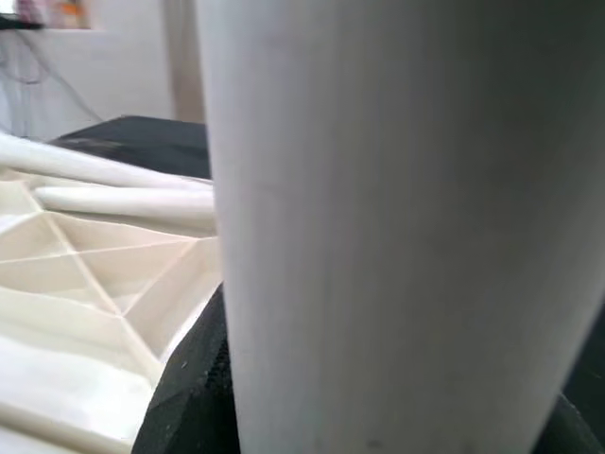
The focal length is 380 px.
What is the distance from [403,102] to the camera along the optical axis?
0.041m

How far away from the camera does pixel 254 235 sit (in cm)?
5.4

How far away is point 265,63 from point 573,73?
33 mm

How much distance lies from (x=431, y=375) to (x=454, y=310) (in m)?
0.011

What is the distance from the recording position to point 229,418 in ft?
0.205

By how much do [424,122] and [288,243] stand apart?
0.023 meters

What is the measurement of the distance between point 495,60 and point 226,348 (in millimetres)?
57

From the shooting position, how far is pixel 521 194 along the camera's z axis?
44 mm

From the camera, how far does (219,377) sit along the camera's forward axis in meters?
0.062

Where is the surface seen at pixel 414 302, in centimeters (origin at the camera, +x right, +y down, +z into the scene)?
(1.4, 1.0, 4.9)

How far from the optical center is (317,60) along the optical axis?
0.042m

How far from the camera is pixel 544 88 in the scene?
0.040 m

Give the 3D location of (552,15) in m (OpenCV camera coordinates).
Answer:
(0.024, -0.020, 0.037)

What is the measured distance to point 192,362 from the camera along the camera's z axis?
6.4 centimetres

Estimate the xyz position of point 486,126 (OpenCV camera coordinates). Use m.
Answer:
(0.020, -0.010, 0.041)

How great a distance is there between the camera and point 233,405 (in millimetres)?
63

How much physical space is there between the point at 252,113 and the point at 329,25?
1.4 centimetres

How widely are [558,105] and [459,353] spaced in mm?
33
